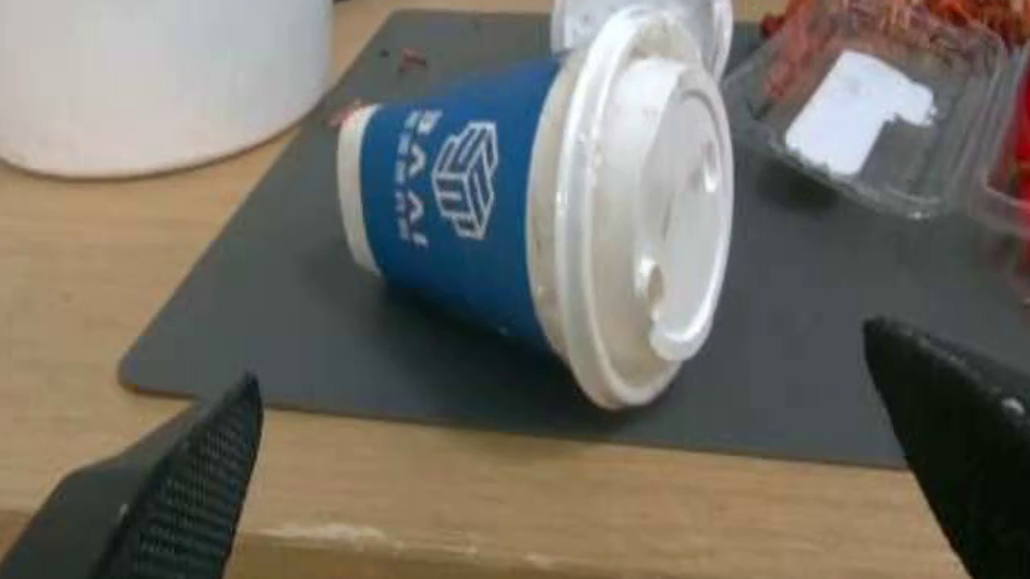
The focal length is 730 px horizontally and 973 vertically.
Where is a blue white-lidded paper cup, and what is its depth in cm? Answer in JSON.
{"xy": [550, 197], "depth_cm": 19.3}
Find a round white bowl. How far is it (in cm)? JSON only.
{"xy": [131, 12], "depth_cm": 32.6}
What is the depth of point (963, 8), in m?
0.471
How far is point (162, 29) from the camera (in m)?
0.335
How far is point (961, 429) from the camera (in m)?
0.096
